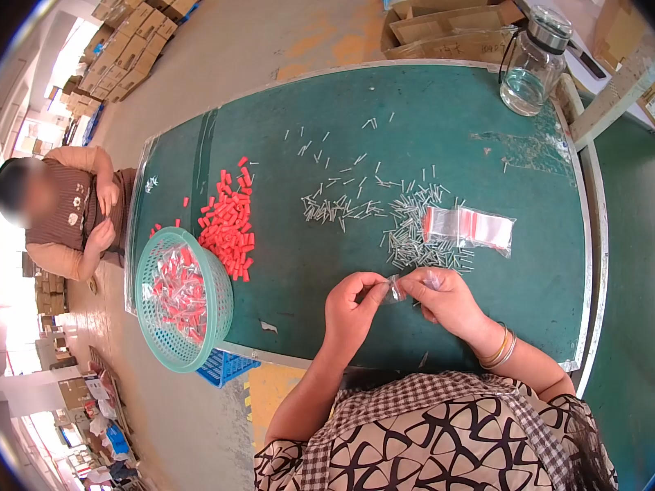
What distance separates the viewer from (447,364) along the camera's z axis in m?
0.319

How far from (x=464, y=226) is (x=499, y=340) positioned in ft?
0.546

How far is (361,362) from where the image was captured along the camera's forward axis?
0.367 m

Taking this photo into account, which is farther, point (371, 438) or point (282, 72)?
point (282, 72)

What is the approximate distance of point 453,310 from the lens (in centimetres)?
25.6

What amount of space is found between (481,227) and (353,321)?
22.6 centimetres

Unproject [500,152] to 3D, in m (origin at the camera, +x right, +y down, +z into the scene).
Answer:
(0.281, -0.159, 0.321)

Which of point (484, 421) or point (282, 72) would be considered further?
point (282, 72)

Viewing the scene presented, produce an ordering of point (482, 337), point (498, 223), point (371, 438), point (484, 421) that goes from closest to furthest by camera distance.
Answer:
point (484, 421) < point (371, 438) < point (482, 337) < point (498, 223)

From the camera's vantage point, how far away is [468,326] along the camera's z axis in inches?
9.83

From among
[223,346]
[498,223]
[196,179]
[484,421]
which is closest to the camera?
[484,421]

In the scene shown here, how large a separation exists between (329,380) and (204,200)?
0.446 metres

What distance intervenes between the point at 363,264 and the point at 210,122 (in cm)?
52.4

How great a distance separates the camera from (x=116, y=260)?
2.410 ft

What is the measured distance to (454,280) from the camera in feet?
0.892

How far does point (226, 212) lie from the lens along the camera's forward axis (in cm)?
46.3

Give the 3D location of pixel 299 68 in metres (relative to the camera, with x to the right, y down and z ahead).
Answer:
(-0.215, -1.235, 1.433)

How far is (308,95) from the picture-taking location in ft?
1.485

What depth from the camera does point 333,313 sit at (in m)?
0.297

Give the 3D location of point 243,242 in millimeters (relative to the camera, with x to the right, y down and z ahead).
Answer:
(-156, -7, 449)

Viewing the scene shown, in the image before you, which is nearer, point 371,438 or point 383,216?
point 371,438

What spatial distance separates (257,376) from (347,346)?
1280 millimetres

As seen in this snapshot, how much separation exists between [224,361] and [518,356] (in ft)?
3.636
